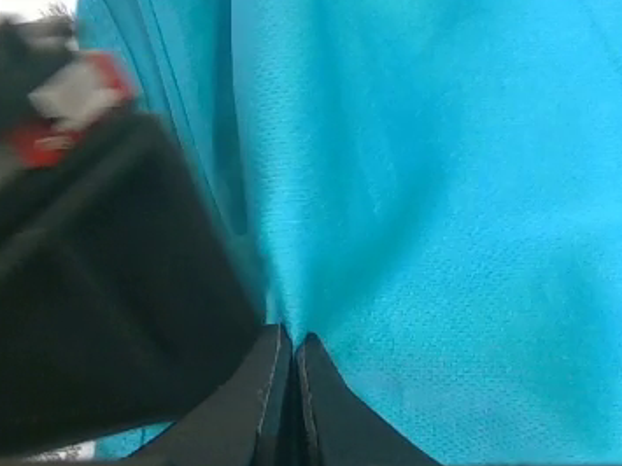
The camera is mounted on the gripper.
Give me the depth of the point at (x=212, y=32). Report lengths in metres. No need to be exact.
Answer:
0.19 m.
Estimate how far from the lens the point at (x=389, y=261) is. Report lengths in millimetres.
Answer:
174 mm.
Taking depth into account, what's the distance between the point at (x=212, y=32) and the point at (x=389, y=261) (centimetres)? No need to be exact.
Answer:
8 cm.
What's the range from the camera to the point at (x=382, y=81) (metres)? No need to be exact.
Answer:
0.18 m.
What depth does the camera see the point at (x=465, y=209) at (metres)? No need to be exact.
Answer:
0.18 m.
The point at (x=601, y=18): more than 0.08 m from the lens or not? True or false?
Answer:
True.
